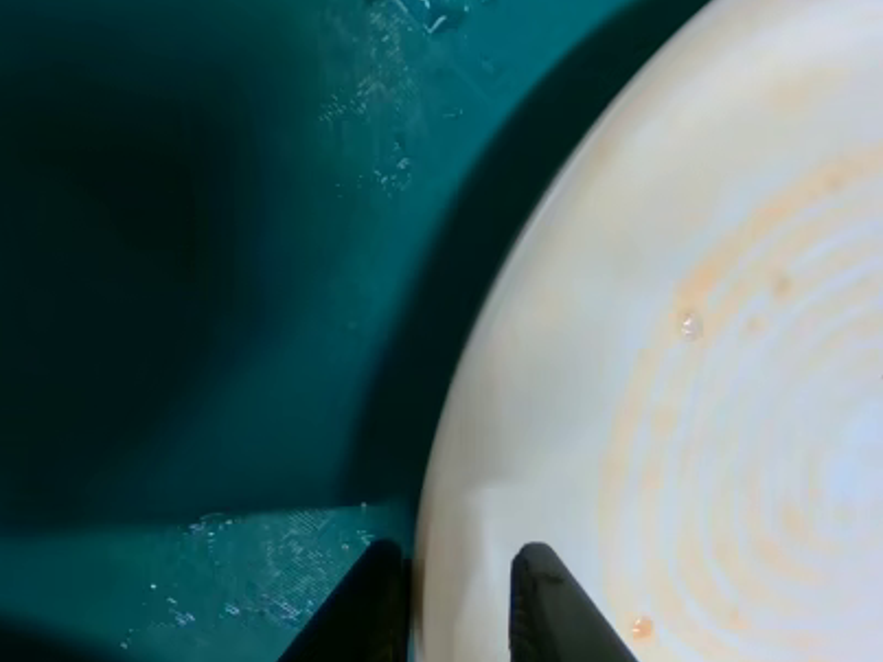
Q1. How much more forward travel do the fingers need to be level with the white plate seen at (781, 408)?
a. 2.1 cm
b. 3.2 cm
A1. b. 3.2 cm

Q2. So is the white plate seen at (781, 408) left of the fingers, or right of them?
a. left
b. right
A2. b. right

